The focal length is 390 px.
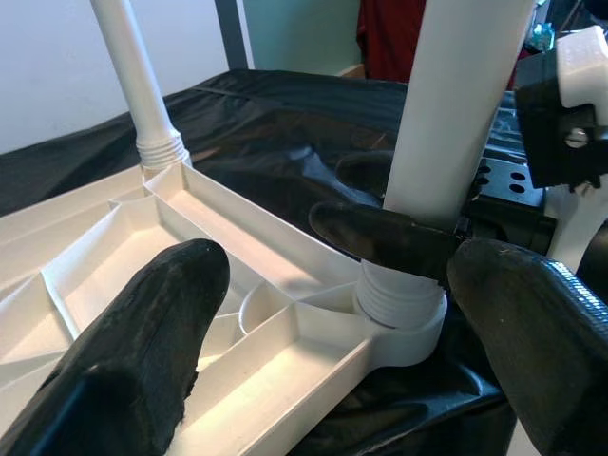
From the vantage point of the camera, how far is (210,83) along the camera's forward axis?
825 mm

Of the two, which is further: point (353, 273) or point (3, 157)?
point (3, 157)

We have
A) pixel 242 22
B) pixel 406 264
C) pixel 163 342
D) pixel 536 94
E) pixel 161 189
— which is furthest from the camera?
pixel 242 22

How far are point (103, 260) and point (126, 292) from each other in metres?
0.299

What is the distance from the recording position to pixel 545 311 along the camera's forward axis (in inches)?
2.65

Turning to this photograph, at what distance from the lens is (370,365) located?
219mm

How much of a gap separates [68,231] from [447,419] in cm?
33.9

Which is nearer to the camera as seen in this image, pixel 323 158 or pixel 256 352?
pixel 256 352

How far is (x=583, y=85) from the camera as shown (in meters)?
0.124

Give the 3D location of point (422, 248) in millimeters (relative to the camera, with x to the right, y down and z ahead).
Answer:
(50, 9, 170)

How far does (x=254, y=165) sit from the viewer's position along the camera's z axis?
437 millimetres

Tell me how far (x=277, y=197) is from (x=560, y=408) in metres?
0.325

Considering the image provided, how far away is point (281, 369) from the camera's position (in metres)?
0.214

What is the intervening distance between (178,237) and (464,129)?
10.48 inches

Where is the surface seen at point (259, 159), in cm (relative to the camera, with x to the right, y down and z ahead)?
(-5.6, -8.1, 45.1)

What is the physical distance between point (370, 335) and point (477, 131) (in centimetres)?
12.0

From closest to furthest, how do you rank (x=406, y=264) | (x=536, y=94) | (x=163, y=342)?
(x=163, y=342)
(x=536, y=94)
(x=406, y=264)

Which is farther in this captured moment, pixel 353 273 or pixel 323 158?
pixel 323 158

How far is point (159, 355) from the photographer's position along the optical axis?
0.066m

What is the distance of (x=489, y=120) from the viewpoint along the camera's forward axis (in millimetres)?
150

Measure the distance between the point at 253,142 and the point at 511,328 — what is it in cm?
46.0

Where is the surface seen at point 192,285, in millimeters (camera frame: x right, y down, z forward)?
(-24, 12, 80)

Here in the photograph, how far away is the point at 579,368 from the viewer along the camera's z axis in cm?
6.0
